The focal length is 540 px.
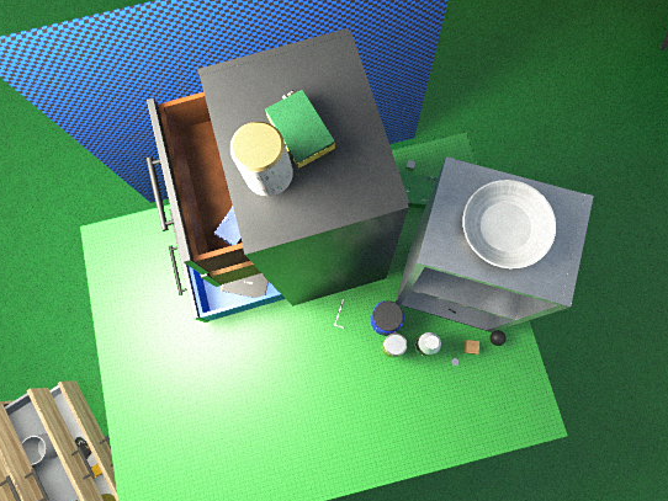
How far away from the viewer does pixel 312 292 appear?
129.6 centimetres

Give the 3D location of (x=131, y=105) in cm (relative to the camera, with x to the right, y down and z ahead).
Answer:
(-57.2, -41.0, 152.1)

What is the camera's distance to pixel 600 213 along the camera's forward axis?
2134 millimetres

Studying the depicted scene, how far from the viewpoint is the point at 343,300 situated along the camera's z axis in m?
1.41

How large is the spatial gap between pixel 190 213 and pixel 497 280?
20.15 inches

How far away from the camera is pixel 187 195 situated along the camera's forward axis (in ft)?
2.95

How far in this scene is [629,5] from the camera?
234.0cm

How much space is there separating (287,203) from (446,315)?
2.297 feet

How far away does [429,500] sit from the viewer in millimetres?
1923

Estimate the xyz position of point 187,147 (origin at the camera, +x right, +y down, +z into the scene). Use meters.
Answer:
(-0.266, -0.188, 0.981)

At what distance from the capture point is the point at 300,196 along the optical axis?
826mm

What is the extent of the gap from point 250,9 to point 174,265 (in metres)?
0.65

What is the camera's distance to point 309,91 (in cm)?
86.6

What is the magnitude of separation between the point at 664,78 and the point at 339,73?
2.01m

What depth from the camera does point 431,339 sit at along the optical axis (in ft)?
4.08

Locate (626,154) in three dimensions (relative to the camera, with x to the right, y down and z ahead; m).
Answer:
(1.199, -0.394, 2.185)

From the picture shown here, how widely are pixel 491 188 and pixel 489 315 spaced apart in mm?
567

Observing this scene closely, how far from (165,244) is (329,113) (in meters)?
0.78
